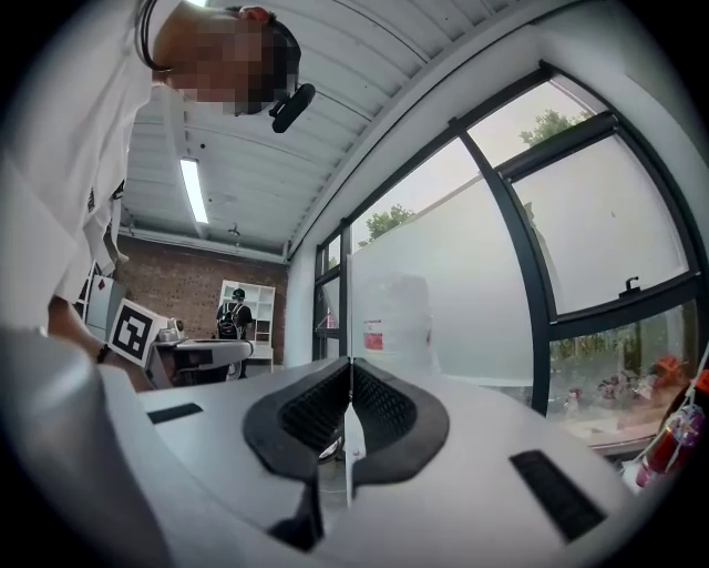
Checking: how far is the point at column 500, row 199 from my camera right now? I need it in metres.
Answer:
About 0.66 m
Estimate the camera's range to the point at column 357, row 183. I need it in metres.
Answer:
About 1.66 m
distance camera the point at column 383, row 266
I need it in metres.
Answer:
About 1.53 m
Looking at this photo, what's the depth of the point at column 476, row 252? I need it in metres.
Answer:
About 0.83 m
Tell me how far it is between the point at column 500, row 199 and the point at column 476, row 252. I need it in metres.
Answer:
About 0.32 m
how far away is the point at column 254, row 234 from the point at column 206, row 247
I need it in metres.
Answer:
About 1.00 m
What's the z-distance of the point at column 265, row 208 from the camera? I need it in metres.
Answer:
About 2.30 m
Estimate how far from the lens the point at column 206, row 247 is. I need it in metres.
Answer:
About 2.60 m
